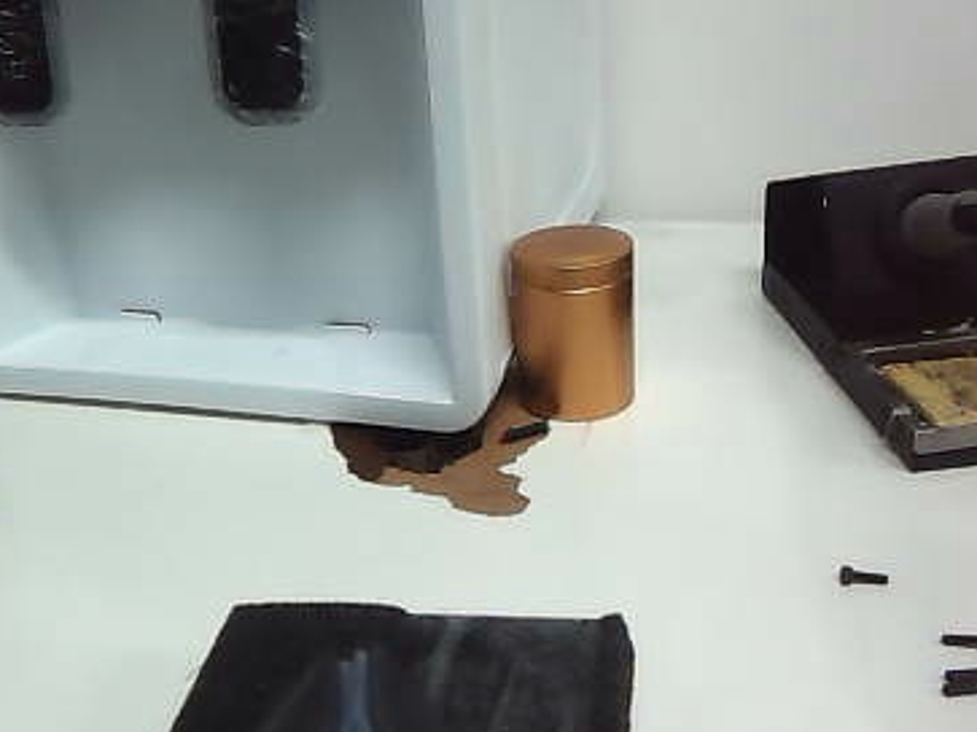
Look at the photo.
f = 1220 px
Query: Give the true size of the copper can along its longest axis. I need it in metres. Round it.
Result: 0.07 m
Query: Looking at the copper can, how wide is it, in metres? Round it.
Result: 0.04 m
Query: Depth estimate for the copper can, please. I need it in metres. Round it.
Result: 0.45 m
